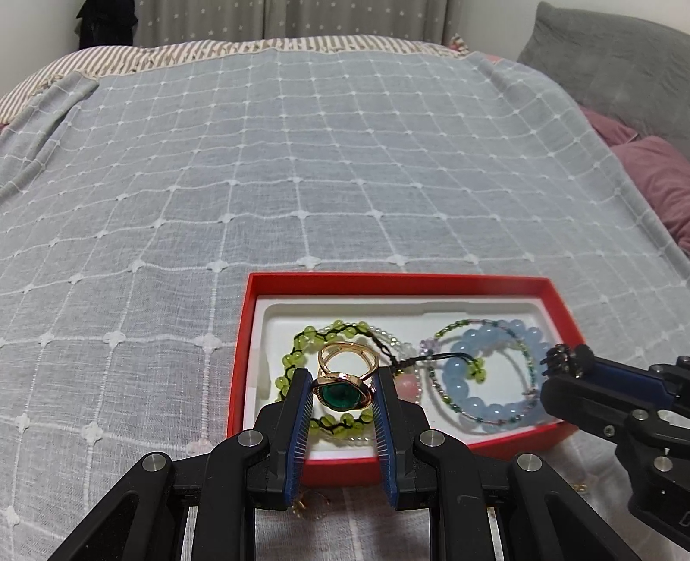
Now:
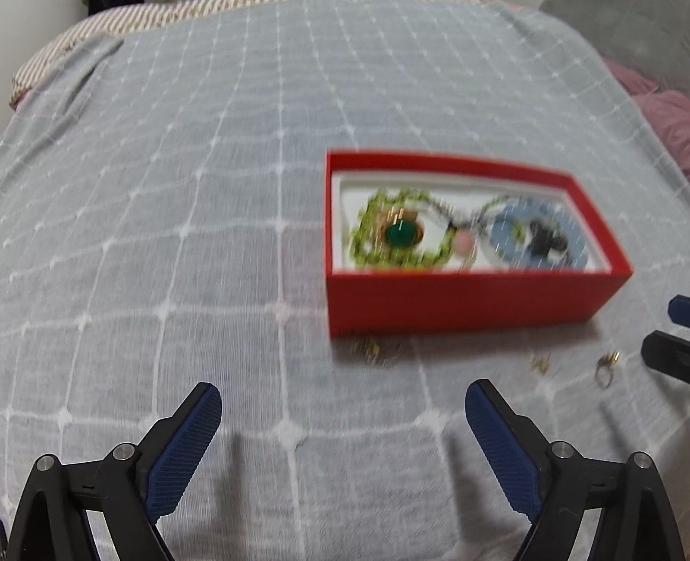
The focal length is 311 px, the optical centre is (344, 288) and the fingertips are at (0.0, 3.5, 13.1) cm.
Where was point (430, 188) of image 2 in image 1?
[374, 312]
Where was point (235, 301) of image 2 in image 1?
[158, 434]
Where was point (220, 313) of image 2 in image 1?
[143, 446]
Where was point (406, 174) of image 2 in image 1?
[345, 297]
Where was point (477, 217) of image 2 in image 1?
[426, 349]
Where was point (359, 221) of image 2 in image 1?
[283, 367]
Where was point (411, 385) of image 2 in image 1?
[341, 541]
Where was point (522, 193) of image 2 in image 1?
[486, 309]
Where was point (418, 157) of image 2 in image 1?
[358, 276]
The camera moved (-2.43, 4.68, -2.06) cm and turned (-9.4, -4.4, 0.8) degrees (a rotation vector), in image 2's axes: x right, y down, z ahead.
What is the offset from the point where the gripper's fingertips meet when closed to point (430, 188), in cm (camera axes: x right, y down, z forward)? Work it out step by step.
Match in image 1: (374, 312)
Lens distortion: too large to triangulate
Estimated depth: about 17.1 cm
Right of the camera: about 5.1 cm
Down from the camera: about -5.9 cm
From the fingertips = (right, down, depth) - fingertips = (5.1, -5.9, 17.1) - (0.0, 3.5, 13.1) = (5.1, -9.4, 4.0) cm
If I closed now, would that point be between the fingertips? no
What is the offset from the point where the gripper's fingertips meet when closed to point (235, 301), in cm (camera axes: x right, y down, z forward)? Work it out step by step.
Match in image 1: (158, 434)
Lens distortion: too large to triangulate
Estimated depth: about 16.7 cm
Right of the camera: about -6.1 cm
Down from the camera: about 0.8 cm
From the fingertips = (right, down, depth) - fingertips = (-6.1, 0.8, 16.7) - (0.0, 3.5, 13.1) = (-6.1, -2.7, 3.6) cm
If I closed now, would that point be between the fingertips? no
